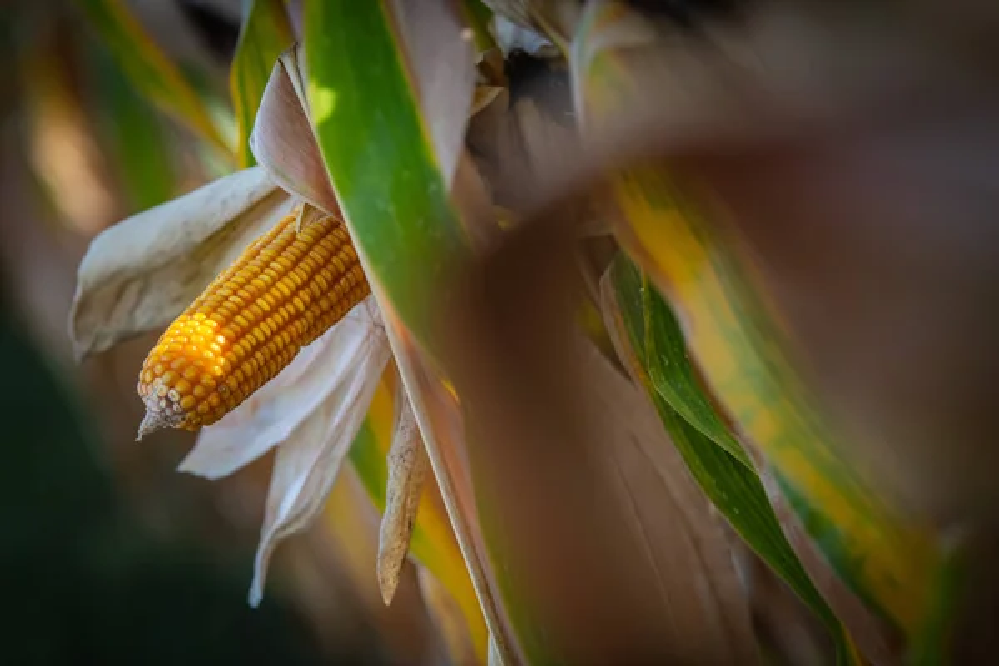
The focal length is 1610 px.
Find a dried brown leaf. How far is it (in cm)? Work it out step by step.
Position in the image: (400, 498)
Endpoints: (387, 605), (405, 392)
Span in pixels = √((405 − 387)² + (605 − 392)²) = 214 px
Physical span ≈ 10.2 cm
Depth = focal length × physical span ÷ span in pixels = 1610 × 10.2 ÷ 214 = 76.7 cm
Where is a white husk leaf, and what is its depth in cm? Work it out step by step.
Position in the image: (317, 452)
Endpoints: (250, 601), (383, 328)
Span in pixels = √((383 − 250)² + (601 − 328)²) = 304 px
Physical span ≈ 16.0 cm
Depth = focal length × physical span ÷ span in pixels = 1610 × 16.0 ÷ 304 = 84.7 cm
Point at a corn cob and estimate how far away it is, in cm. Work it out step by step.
Position in the image: (250, 323)
Endpoints: (139, 430), (348, 237)
Span in pixels = √((348 − 139)² + (430 − 237)²) = 284 px
Physical span ≈ 13.3 cm
Depth = focal length × physical span ÷ span in pixels = 1610 × 13.3 ÷ 284 = 75.4 cm
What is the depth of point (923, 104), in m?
0.605
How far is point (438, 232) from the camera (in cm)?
69.9
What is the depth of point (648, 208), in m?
0.677
